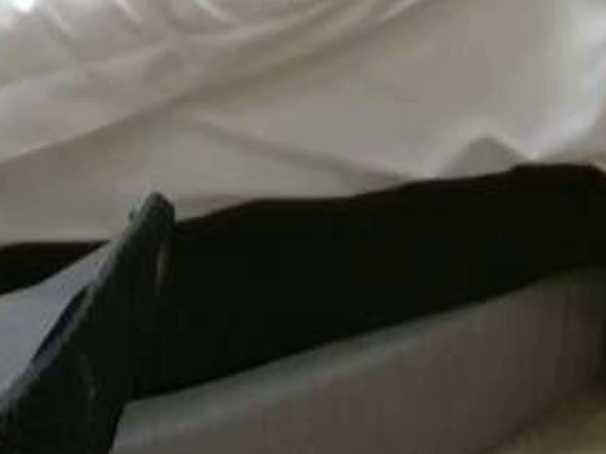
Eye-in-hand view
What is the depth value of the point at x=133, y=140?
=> 61.0 centimeters
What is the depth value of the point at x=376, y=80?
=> 70.1 centimeters
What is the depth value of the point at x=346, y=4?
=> 65.6 centimeters
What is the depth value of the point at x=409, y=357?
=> 78.6 centimeters
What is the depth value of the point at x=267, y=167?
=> 66.6 centimeters
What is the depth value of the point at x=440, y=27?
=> 72.7 centimeters
